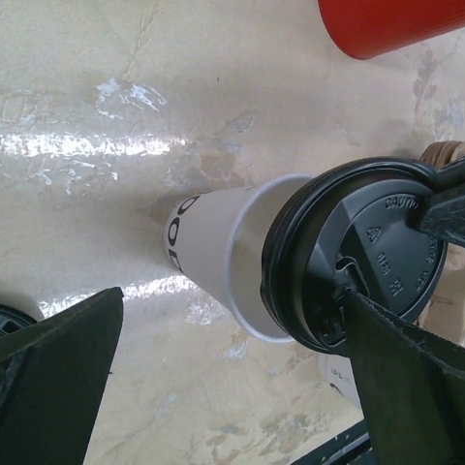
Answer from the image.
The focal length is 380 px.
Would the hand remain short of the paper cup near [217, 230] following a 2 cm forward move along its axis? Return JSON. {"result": true}
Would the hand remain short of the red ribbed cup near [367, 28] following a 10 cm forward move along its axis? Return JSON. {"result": true}
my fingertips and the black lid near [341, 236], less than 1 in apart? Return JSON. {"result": false}
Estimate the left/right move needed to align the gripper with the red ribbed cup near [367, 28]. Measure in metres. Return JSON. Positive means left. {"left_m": -0.106}
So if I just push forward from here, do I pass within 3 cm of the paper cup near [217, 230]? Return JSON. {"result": true}
